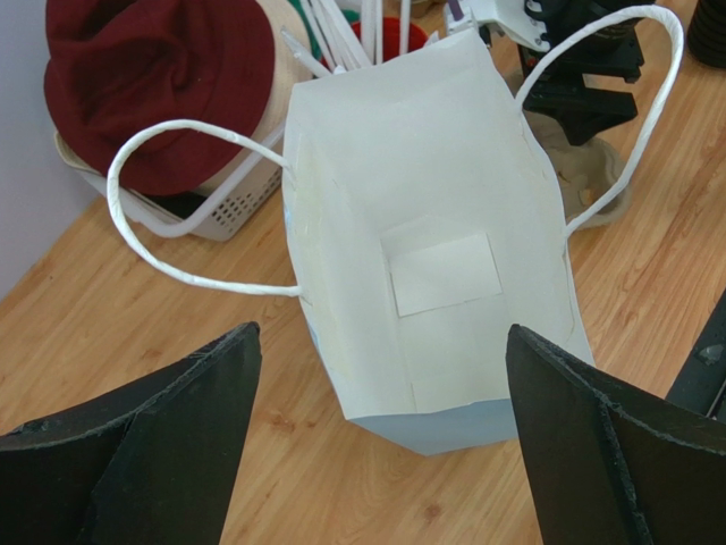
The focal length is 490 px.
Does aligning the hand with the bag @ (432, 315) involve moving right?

Yes

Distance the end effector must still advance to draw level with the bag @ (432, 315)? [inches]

7.8 in

